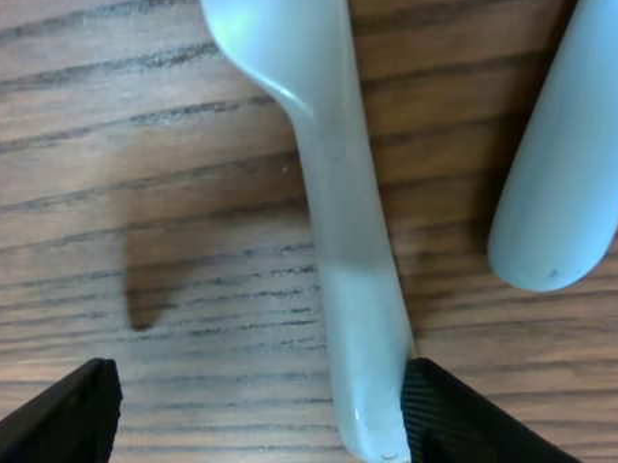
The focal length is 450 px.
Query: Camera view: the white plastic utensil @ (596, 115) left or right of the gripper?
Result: right
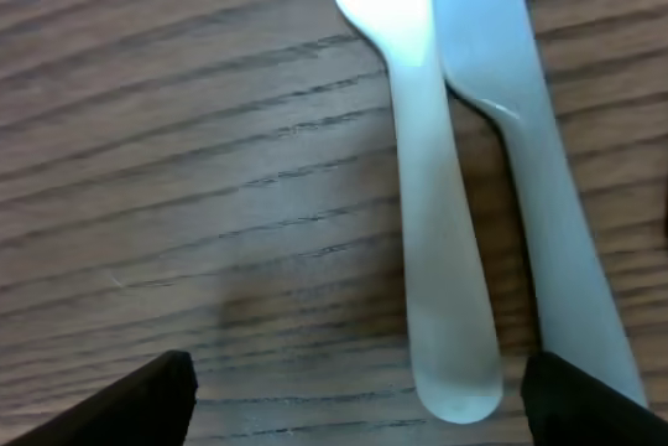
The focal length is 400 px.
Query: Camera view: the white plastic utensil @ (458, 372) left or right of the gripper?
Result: right
